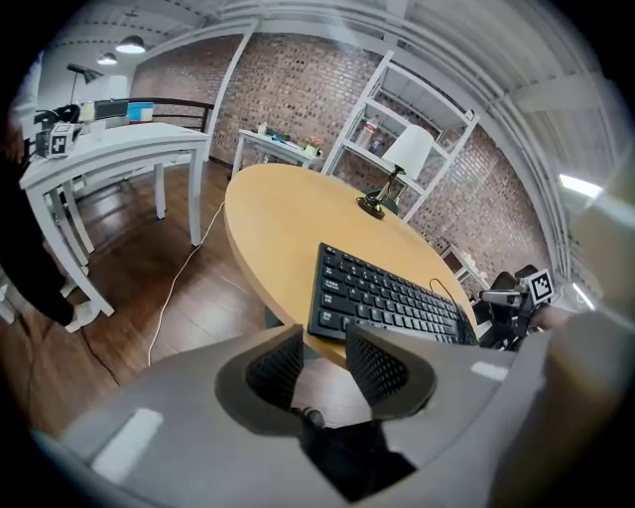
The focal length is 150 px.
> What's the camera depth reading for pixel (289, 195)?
37.8 centimetres
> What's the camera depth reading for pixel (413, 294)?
23.5 centimetres
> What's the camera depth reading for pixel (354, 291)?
17.7 centimetres
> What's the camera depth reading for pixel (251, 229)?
21.6 centimetres
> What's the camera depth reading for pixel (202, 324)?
66.1 centimetres
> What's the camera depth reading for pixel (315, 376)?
77.5 centimetres
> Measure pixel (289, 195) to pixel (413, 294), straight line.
36.2 centimetres
